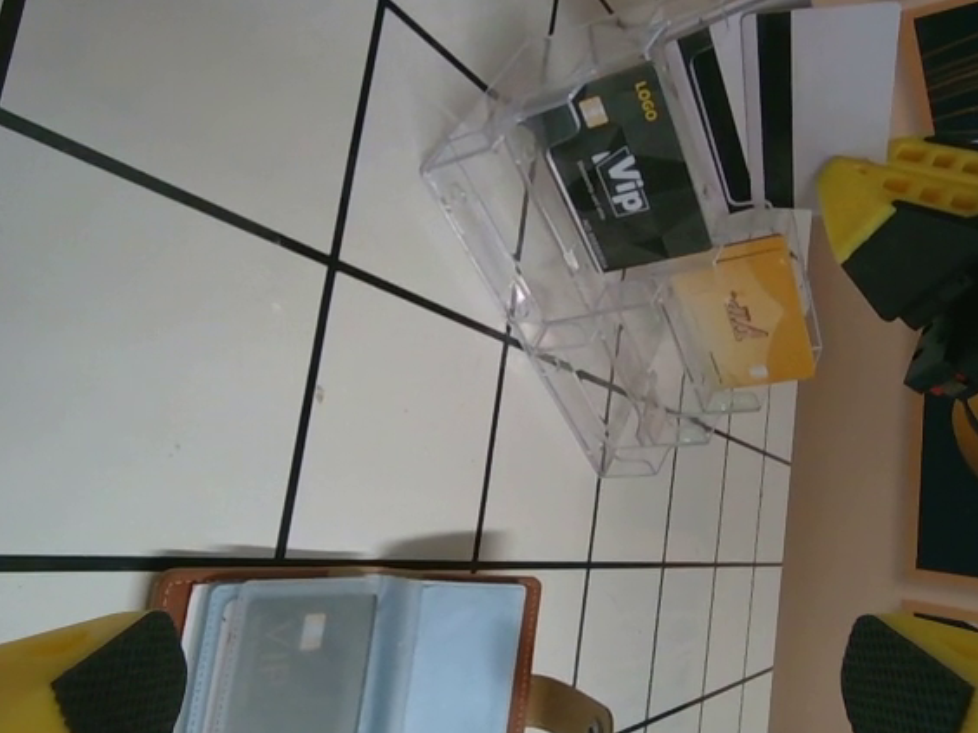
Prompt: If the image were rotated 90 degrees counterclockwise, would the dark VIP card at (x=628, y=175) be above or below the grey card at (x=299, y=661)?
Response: above

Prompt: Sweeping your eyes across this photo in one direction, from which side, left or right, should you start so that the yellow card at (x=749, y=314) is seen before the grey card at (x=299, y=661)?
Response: right

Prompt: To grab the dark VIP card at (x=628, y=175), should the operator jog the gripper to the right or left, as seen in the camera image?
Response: right

